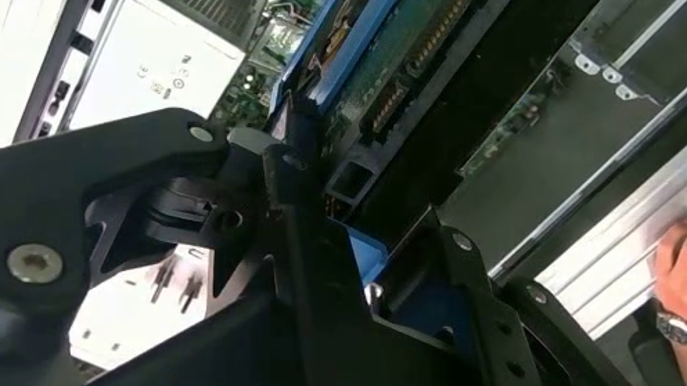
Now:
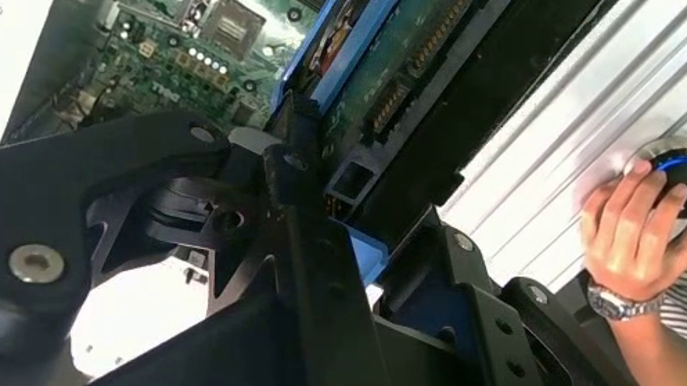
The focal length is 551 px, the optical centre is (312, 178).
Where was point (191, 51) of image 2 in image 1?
hidden
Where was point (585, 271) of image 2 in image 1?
[654, 299]
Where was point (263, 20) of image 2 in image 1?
hidden
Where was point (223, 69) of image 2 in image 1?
hidden
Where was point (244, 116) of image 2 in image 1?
hidden
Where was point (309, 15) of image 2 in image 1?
hidden
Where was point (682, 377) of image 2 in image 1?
out of view
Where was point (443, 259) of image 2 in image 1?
on the gripper
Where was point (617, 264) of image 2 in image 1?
out of view
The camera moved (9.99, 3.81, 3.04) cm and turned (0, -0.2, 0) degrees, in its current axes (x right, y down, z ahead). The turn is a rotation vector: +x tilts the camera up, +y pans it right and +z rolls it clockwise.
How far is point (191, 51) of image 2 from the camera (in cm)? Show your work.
Same point in image 1: hidden, so can't triangulate
Depth ~ 46.4 cm
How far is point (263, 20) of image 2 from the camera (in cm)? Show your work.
Same point in image 1: hidden, so can't triangulate
Depth ~ 45.2 cm
